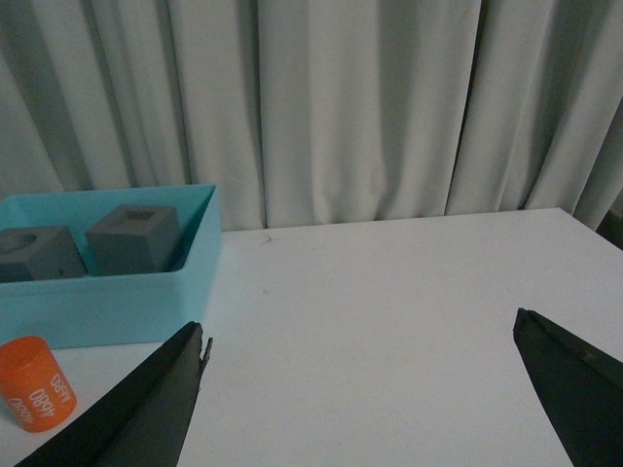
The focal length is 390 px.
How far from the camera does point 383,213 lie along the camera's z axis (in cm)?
71.8

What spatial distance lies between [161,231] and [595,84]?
68.0 cm

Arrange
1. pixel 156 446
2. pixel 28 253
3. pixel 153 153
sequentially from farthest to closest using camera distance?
pixel 153 153
pixel 28 253
pixel 156 446

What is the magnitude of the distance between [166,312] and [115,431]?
395 millimetres

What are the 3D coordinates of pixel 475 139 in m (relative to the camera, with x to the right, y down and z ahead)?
(0.265, -0.160, 0.626)

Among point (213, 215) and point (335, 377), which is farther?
point (213, 215)

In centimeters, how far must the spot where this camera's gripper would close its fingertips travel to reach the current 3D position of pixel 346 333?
38.6

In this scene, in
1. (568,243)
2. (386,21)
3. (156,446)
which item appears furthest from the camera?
(568,243)

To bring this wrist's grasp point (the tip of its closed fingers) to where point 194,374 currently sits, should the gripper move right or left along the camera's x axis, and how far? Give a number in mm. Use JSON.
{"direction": "left", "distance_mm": 36}

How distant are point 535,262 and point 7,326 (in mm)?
706

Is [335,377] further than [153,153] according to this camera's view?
No

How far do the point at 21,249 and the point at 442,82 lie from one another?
611 mm

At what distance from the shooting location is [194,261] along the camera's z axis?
1.452ft

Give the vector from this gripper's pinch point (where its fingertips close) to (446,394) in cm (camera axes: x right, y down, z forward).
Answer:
(13.0, 13.8, 29.4)

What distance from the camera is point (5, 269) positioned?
0.461m

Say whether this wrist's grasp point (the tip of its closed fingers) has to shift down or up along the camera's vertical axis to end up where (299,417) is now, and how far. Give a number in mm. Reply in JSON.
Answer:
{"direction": "down", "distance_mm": 153}

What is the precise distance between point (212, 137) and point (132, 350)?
321 mm

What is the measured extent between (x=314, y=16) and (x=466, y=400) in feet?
1.626

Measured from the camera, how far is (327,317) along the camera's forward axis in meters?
0.498

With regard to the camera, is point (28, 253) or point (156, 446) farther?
point (28, 253)

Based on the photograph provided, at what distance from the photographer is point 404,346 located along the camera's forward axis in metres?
0.453

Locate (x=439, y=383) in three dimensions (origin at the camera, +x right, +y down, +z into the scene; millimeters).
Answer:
(134, 154, 406)

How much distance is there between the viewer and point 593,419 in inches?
3.01

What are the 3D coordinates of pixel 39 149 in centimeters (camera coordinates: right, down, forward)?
(-41.0, -13.4, 57.7)

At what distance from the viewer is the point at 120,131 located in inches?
22.84

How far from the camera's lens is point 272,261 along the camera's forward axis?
0.609 m

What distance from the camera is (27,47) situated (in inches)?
20.29
